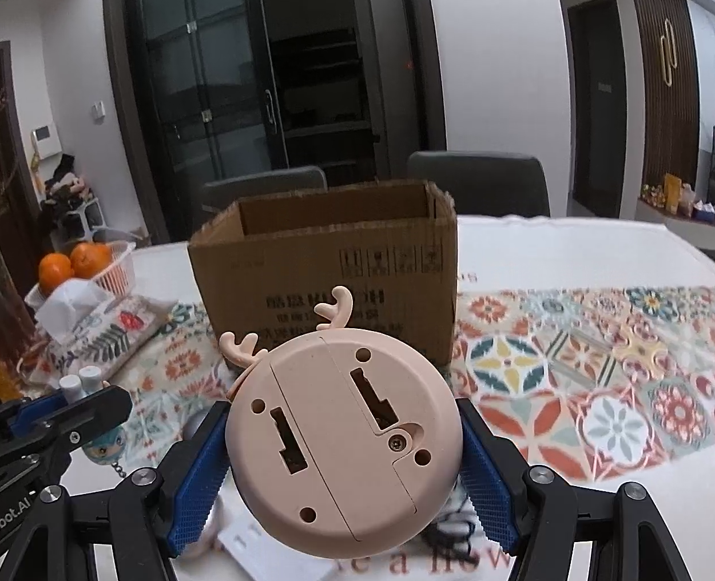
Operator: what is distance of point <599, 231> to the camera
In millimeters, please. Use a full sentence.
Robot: The distance between the lens and point <599, 231> is 599 millimeters.
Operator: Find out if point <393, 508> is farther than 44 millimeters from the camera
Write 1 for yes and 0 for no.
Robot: 1
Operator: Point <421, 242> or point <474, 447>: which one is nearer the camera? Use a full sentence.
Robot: Of point <421, 242> and point <474, 447>, the shallower in depth is point <474, 447>.
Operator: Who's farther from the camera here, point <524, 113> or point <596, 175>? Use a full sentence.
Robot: Depth comparison of point <524, 113> and point <596, 175>: the farther is point <596, 175>.
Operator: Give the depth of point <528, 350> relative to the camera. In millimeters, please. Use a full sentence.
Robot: From the viewpoint of this photo, point <528, 350> is 341 millimeters away.
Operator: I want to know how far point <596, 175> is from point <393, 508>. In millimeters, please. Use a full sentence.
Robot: The Euclidean distance from point <596, 175> to point <393, 508> measures 3637 millimeters.
